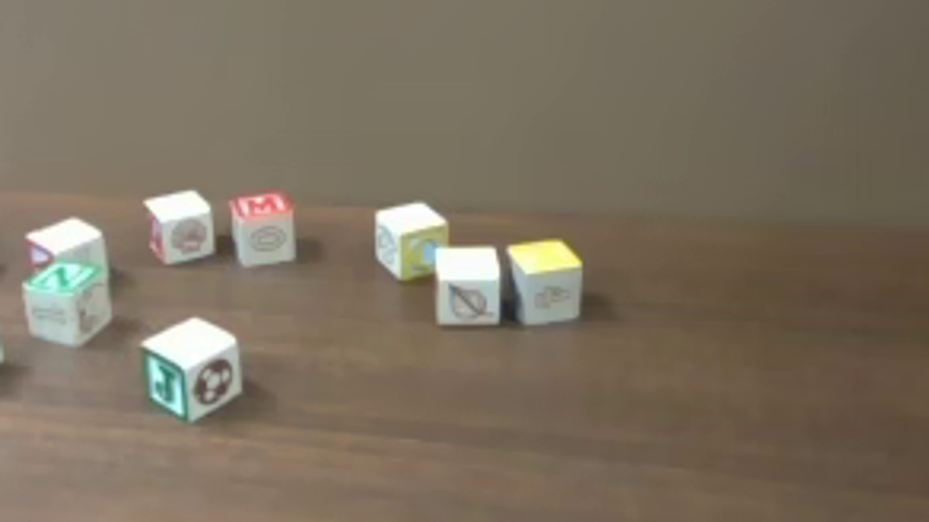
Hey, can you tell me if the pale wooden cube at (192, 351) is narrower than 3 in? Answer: yes
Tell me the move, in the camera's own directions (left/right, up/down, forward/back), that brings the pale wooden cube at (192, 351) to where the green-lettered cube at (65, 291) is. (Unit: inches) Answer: 2.7 to the left; 0.9 up; 2.0 forward
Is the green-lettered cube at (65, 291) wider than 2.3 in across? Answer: no
